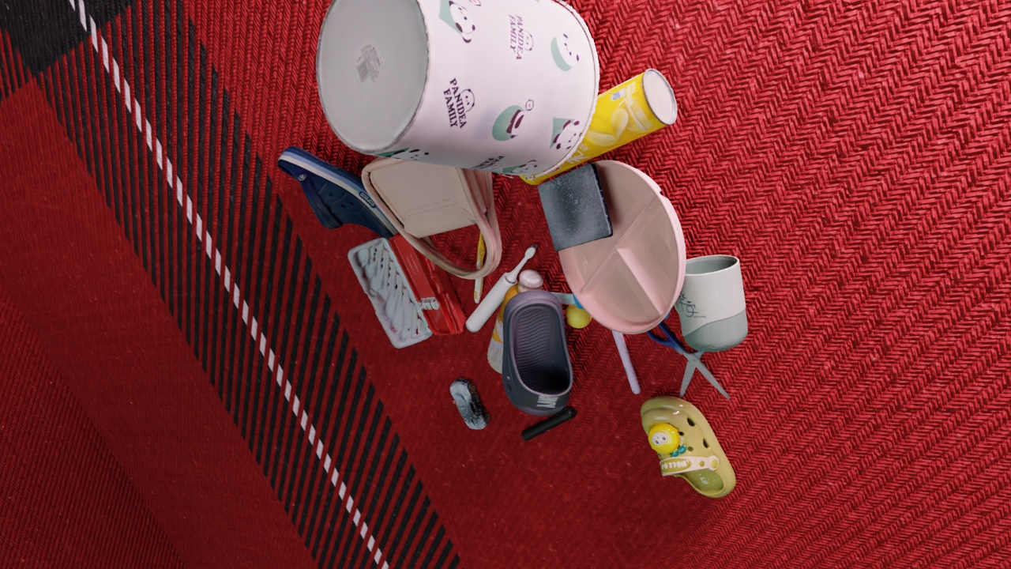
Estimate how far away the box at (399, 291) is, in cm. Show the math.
Opposite edges: (378, 238), (430, 337)
Real size parallel to the image plane ≈ 19.1 cm
Size in pixels = √((430 - 378)² + (337 - 238)²) = 112 px
Focal length ≈ 720 px
Depth = focal length · real size / size in pixels = 720 · 19.1 / 112 = 122.8 cm
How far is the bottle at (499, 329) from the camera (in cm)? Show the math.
Opposite edges: (534, 270), (489, 365)
Real size parallel to the image plane ≈ 16.4 cm
Size in pixels = √((534 - 489)² + (365 - 270)²) = 105 px
Depth = focal length · real size / size in pixels = 720 · 16.4 / 105 = 112.5 cm
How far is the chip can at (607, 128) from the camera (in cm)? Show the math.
Opposite edges: (521, 177), (677, 106)
Real size parallel to the image plane ≈ 21.4 cm
Size in pixels = √((677 - 521)² + (177 - 106)²) = 171 px
Depth = focal length · real size / size in pixels = 720 · 21.4 / 171 = 90.1 cm
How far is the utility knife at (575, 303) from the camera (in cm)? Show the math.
Opposite edges: (557, 297), (669, 316)
Real size parallel to the image plane ≈ 16.2 cm
Size in pixels = √((669 - 557)² + (316 - 297)²) = 114 px
Depth = focal length · real size / size in pixels = 720 · 16.2 / 114 = 102.3 cm
